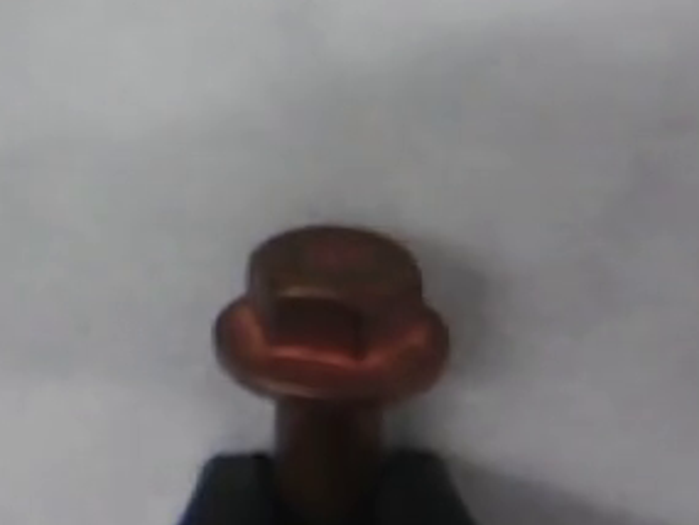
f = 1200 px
Measure pixel (410, 72) to pixel (489, 185), straight line. I need it in centimetres. Leave out the unit.

1.2

What's the depth of pixel (50, 121) in this frame in centimetres? Leave out the unit.

10.8

Estimate depth: pixel (158, 477). I need it in centimetres. Leave out the unit.

12.0

Depth of pixel (410, 72) from the viewer in centimetres? Leave out the unit.

10.4

